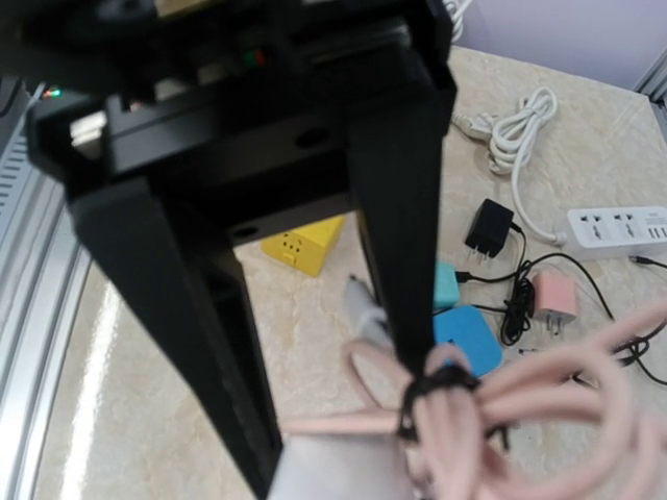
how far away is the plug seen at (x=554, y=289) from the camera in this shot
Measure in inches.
19.5 in
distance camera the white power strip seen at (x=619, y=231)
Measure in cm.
54.6 cm
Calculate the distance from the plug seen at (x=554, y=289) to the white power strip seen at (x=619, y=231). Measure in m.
0.127 m
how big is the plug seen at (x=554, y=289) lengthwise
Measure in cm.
6.2 cm
